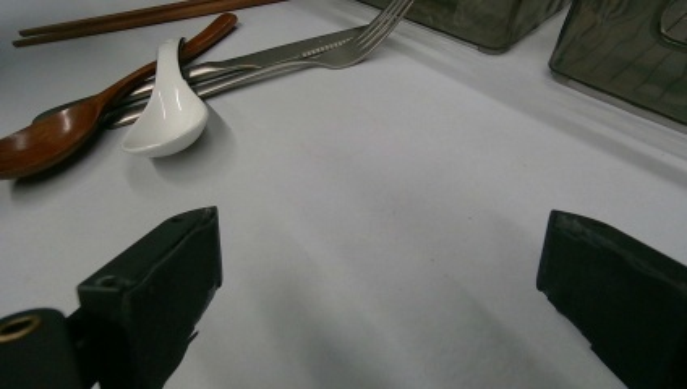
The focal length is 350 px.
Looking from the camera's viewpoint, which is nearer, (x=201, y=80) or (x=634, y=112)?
(x=634, y=112)

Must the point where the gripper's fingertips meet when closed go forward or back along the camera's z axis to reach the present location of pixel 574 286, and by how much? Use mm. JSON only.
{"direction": "back", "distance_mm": 39}

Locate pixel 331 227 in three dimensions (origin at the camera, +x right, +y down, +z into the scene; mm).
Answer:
(-5, 13, 142)

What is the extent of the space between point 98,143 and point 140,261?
0.176m

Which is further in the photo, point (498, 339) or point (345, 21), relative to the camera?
point (345, 21)

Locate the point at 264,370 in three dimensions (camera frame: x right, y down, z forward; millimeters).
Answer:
(-25, 56, 112)

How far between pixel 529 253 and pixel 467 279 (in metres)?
0.024

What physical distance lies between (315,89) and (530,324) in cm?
15.4

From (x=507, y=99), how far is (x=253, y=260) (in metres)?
0.143

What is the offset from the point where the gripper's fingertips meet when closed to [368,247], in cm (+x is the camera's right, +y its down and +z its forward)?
(0.1, 1.4, 2.2)

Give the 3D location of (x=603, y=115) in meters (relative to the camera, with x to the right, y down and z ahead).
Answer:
(0.119, -0.036, 0.160)

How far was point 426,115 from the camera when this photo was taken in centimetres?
17.5

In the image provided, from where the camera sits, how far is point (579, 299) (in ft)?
0.237

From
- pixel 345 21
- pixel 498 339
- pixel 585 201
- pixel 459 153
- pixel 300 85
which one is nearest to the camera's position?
pixel 498 339

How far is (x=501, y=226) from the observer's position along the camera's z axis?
132 mm

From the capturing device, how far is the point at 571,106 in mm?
167

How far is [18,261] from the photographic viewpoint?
15.3 centimetres

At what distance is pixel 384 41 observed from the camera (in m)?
0.223

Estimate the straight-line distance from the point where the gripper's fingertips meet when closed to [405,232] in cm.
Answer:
3.0

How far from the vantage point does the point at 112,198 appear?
16.9 cm

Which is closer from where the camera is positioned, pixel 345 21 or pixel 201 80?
pixel 201 80

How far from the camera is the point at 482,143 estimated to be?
0.159 metres

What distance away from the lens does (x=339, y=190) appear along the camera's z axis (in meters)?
0.153

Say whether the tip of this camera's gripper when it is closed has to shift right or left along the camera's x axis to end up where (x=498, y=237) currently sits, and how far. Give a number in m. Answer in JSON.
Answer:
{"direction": "right", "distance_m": 0.048}

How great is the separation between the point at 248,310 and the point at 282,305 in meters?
0.012

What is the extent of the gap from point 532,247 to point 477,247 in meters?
0.019

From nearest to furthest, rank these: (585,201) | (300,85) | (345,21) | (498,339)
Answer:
(498,339) < (585,201) < (300,85) < (345,21)
